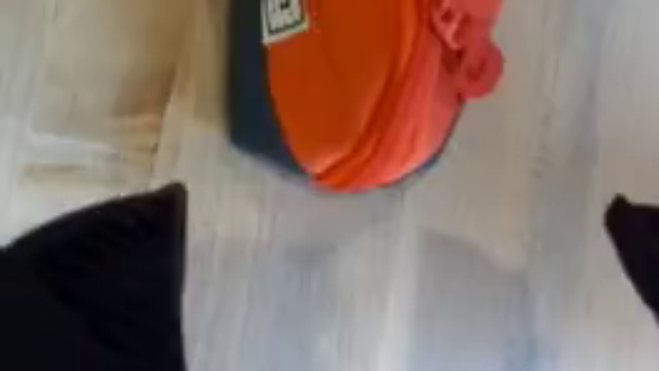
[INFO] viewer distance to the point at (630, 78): 14.6 inches
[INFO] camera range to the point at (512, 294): 13.7 inches
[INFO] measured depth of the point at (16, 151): 12.5 inches
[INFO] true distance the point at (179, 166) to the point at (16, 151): 2.3 inches
